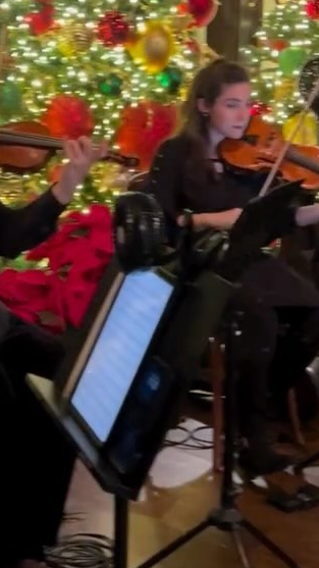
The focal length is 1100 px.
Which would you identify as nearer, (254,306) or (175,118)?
(254,306)

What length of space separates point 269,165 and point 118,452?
1.93 meters

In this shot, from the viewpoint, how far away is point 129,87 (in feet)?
16.0

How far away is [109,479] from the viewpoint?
1625 mm

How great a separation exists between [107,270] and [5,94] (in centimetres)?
280

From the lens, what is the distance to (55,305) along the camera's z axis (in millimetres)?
3707

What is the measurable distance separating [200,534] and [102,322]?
4.74ft

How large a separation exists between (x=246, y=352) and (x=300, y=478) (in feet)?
1.42

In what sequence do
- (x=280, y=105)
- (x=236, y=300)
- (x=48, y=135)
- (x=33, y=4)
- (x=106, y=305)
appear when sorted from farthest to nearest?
(x=280, y=105)
(x=33, y=4)
(x=48, y=135)
(x=236, y=300)
(x=106, y=305)

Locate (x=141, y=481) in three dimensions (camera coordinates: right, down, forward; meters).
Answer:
(-0.03, 0.28, 1.62)

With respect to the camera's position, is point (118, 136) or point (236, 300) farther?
point (118, 136)

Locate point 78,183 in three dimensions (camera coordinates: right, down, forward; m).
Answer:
(-0.21, -0.27, 2.92)

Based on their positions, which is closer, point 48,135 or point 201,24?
point 48,135

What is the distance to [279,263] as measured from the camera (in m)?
3.63

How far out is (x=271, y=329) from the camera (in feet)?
11.1

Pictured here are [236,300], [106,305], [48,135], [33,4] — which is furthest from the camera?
[33,4]

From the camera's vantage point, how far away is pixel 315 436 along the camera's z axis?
385 centimetres

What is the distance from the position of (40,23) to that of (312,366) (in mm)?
1866

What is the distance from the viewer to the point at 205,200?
3.39m

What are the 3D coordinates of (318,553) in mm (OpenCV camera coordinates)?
(414, 696, 2960)

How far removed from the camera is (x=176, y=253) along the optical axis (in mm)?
1805

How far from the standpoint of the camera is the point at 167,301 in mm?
1668

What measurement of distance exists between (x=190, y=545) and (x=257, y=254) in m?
1.14
